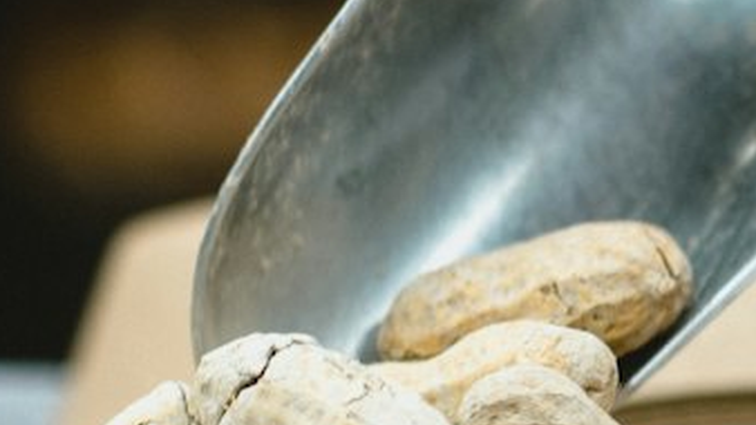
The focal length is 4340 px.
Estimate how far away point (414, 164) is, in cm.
63.9
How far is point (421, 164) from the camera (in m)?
0.640
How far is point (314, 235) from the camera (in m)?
0.629
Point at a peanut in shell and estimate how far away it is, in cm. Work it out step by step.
Pixel: (549, 289)
Edges: (388, 312), (687, 267)
Apparent span = √((687 - 388)² + (312 - 267)²) = 302 px
Physical span ≈ 4.3 cm
Distance = focal length · physical span / apparent span = 4340 · 4.3 / 302 = 61.8 cm
